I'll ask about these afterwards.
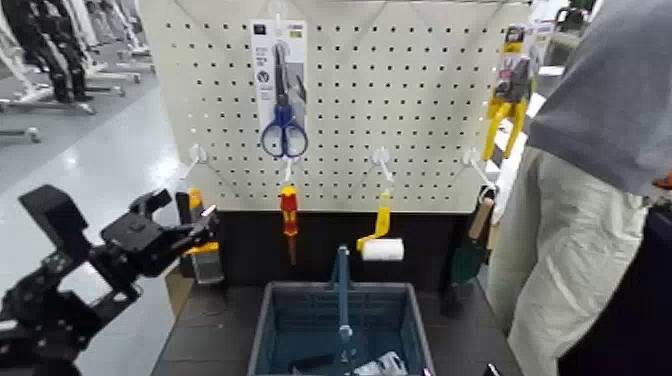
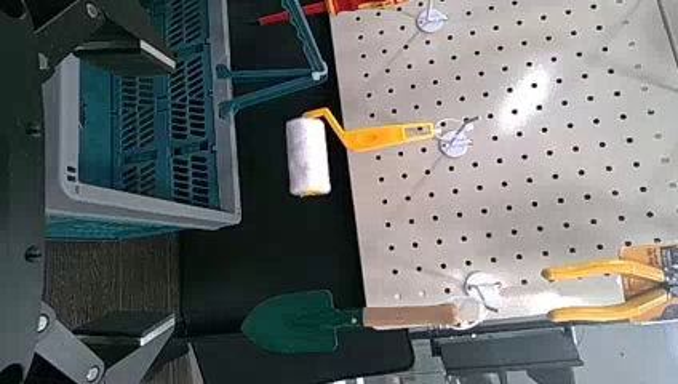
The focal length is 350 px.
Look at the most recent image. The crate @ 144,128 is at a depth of 40 centimetres.
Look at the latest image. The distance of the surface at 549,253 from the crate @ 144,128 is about 49 centimetres.
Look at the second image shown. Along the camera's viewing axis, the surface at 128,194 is 22 centimetres out.
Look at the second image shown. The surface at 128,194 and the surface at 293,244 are 26 centimetres apart.
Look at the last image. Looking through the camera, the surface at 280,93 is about 37 centimetres away.
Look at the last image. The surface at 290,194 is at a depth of 47 centimetres.
